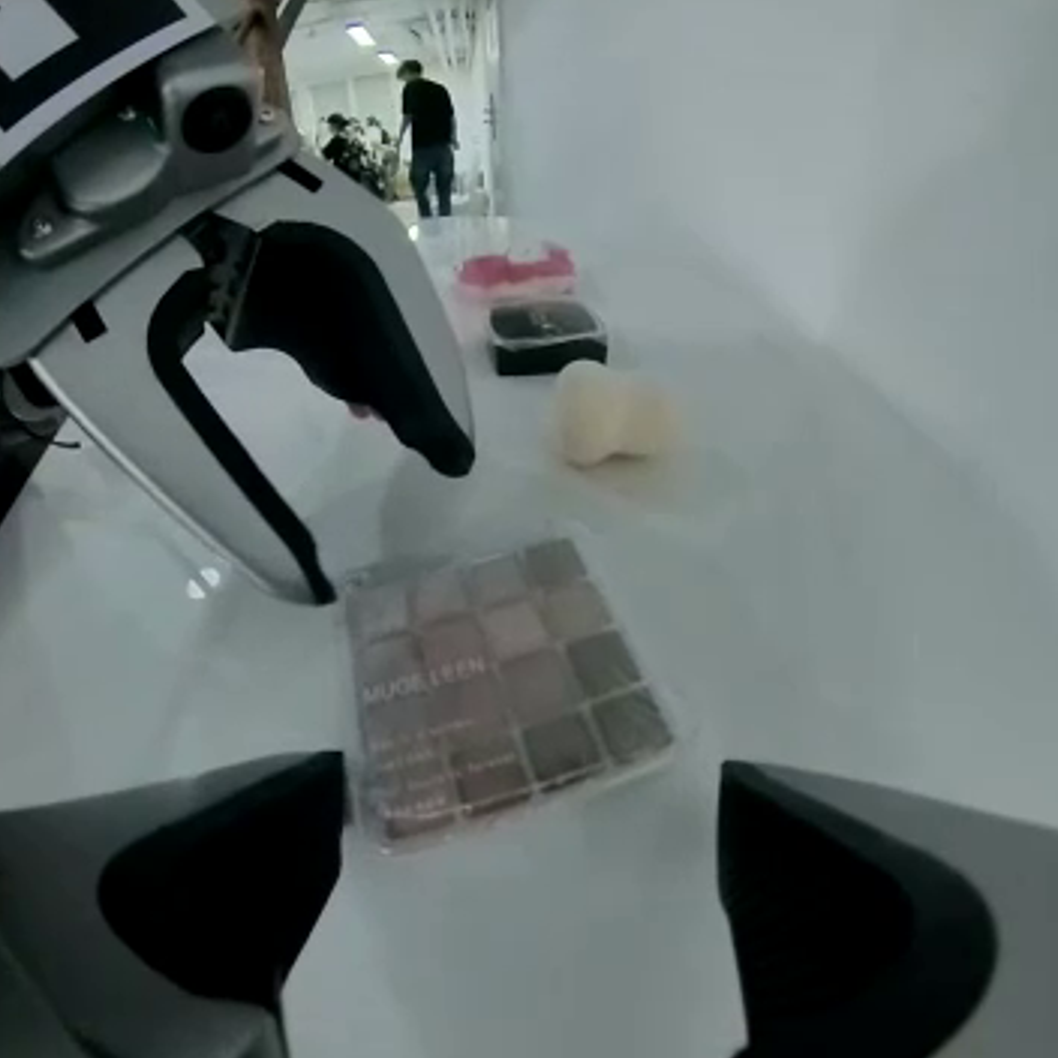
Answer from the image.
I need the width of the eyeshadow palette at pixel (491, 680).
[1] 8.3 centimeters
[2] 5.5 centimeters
[1] 8.3 centimeters
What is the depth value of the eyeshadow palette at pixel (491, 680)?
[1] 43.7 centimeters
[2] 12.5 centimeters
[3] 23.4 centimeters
[2] 12.5 centimeters
